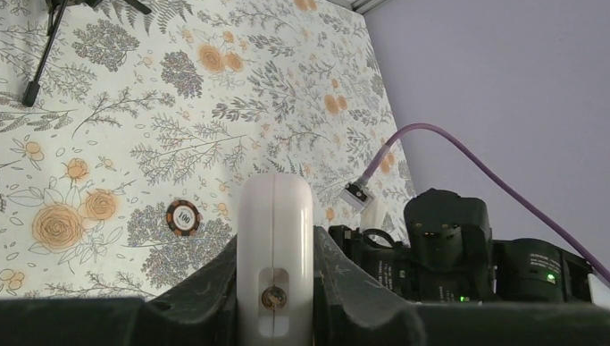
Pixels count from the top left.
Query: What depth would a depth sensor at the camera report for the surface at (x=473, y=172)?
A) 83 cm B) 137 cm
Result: A) 83 cm
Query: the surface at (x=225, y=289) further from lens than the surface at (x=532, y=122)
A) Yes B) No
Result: B) No
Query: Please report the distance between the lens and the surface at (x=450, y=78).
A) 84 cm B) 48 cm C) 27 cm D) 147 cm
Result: A) 84 cm
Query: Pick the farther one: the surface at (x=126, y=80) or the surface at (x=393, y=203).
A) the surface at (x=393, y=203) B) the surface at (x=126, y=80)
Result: A) the surface at (x=393, y=203)
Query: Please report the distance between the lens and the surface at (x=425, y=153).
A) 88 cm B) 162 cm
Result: A) 88 cm
